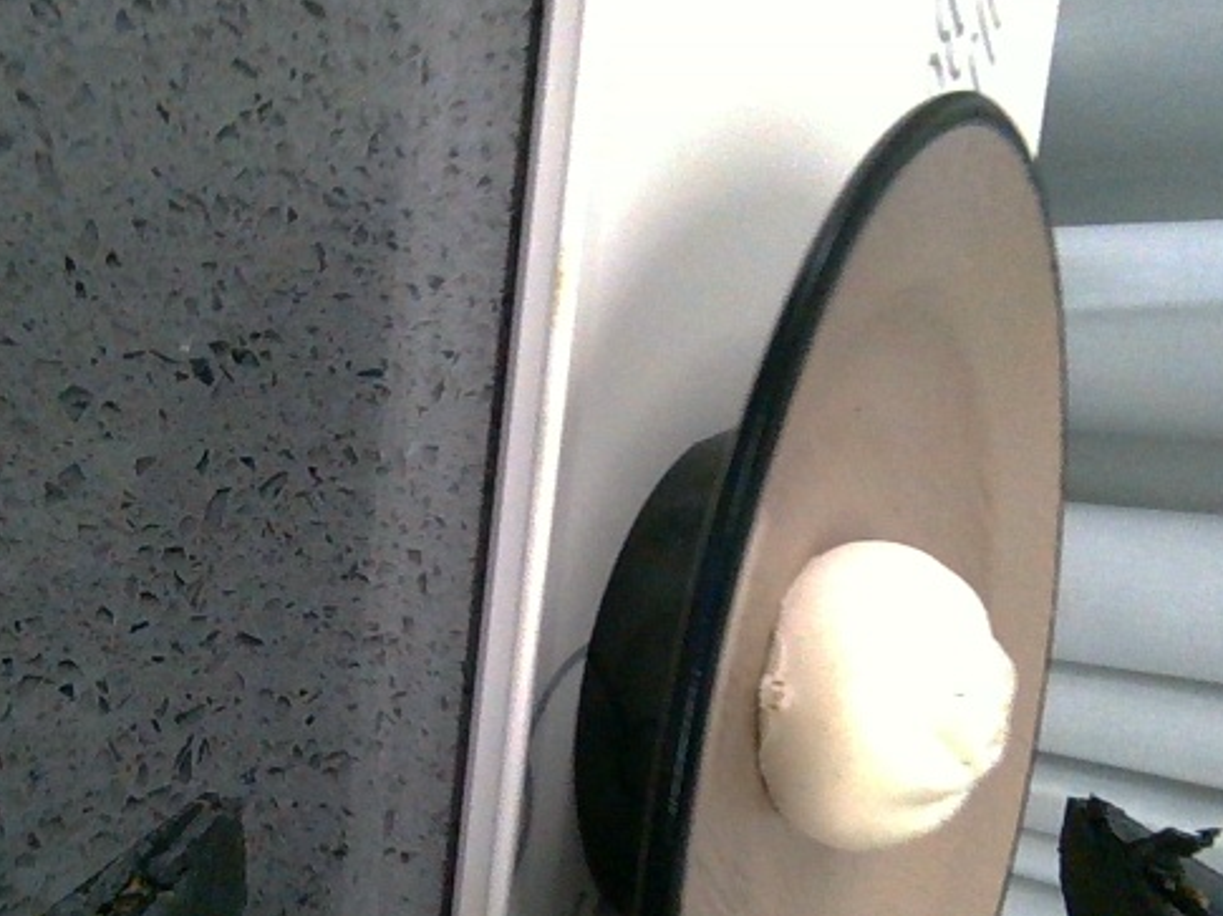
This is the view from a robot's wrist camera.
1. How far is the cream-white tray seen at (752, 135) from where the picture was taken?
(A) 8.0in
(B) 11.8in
A
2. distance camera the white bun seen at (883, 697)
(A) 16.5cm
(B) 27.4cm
A
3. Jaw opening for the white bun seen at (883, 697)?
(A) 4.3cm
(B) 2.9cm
A
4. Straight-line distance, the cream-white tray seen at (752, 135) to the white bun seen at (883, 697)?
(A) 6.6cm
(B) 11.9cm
B
